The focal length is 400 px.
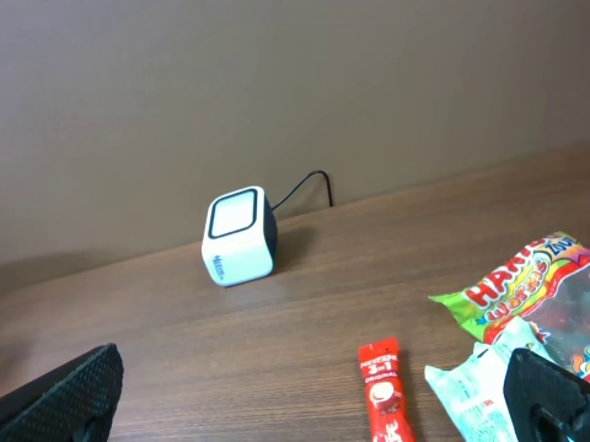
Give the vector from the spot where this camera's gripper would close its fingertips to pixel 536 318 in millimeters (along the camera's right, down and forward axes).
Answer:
(171, 36, 184)

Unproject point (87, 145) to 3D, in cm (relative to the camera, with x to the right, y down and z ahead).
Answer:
(-34.6, -12.7, 68.0)

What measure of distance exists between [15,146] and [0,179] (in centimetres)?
8.9

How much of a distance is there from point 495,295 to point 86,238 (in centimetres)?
73.6

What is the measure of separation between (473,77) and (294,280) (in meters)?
0.357

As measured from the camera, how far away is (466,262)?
1.321ft

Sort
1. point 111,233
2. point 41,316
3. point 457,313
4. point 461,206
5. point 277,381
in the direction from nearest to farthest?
point 457,313
point 277,381
point 461,206
point 41,316
point 111,233

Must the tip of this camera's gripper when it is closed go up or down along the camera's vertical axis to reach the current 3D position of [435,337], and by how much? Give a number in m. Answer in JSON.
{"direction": "down", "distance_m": 0.064}

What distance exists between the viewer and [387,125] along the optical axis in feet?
1.875

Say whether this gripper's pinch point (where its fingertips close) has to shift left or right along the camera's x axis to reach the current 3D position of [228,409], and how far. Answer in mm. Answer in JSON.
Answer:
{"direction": "left", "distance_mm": 62}

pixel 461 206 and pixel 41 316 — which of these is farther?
pixel 41 316

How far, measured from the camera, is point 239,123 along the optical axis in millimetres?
612

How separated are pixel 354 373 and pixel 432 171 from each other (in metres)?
0.369

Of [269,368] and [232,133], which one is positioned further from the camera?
[232,133]

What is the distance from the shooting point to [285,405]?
329 mm

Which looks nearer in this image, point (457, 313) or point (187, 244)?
point (457, 313)

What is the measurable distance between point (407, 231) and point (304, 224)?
184 millimetres

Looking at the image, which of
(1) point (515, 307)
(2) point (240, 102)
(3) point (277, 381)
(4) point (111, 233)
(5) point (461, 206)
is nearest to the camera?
(1) point (515, 307)

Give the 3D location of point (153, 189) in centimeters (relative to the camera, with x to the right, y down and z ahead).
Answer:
(-24.5, -5.4, 70.1)

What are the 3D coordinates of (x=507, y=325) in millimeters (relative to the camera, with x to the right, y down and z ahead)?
(151, 75, 276)

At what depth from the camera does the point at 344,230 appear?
1.839 ft

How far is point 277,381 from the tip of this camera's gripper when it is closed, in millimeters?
284

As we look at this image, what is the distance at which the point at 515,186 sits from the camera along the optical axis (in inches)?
19.61

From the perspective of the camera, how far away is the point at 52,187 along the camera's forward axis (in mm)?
737

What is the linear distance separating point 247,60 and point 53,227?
517mm

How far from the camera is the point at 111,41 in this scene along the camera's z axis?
584mm

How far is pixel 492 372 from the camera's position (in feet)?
0.807
